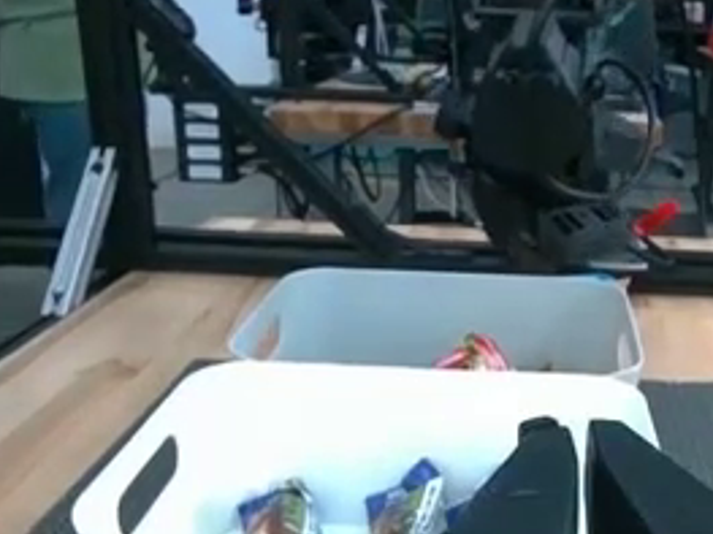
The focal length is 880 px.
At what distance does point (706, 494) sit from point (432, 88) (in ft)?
5.75

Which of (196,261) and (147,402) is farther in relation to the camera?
(196,261)

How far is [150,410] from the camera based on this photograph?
54.8cm

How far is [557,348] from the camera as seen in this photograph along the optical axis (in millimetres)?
512

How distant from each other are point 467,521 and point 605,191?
508mm

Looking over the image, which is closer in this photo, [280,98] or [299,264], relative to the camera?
[299,264]

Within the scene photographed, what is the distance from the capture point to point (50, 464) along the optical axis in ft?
1.60

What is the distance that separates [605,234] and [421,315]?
0.428 feet

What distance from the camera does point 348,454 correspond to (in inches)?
15.88

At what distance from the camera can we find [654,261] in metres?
0.74

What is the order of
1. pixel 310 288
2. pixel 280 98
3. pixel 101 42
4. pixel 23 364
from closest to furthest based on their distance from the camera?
pixel 310 288, pixel 23 364, pixel 101 42, pixel 280 98

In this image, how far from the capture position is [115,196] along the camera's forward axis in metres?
0.79

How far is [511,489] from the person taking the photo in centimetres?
8.2

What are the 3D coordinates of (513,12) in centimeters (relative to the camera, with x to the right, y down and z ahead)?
(9.1, -14.5, 50.6)

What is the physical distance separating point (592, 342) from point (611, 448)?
1.404 ft

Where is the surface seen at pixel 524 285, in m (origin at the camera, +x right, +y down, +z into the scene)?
(0.098, 0.011, 0.507)

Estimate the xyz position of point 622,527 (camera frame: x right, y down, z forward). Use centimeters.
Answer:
(2.5, 2.5, 8.0)

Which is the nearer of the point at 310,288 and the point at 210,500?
the point at 210,500

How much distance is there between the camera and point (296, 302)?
0.52 meters

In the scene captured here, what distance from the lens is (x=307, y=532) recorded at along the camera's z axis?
38.0cm

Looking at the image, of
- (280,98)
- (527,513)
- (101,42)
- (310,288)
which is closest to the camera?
(527,513)

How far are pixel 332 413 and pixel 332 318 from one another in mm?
138

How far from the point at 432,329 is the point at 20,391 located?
25.7 cm
